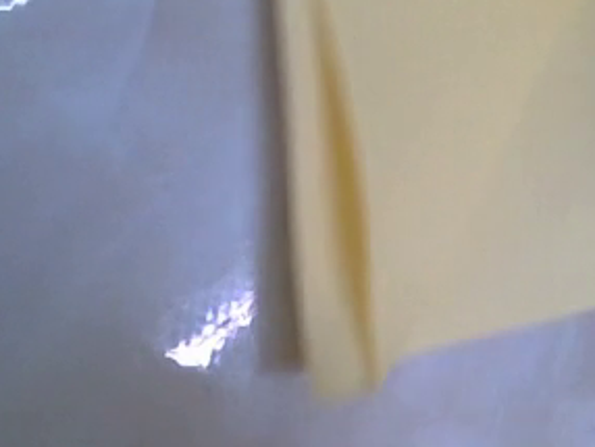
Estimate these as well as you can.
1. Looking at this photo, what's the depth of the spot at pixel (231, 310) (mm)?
I'd estimate 83 mm.
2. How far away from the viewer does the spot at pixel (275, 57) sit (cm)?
Close to 8.2 cm.
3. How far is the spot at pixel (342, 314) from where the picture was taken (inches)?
Around 3.5 in.
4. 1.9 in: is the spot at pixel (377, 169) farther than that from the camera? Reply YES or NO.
YES
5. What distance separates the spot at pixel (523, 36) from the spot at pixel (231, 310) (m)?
It's about 0.049 m.
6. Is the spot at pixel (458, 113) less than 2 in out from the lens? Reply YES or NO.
NO
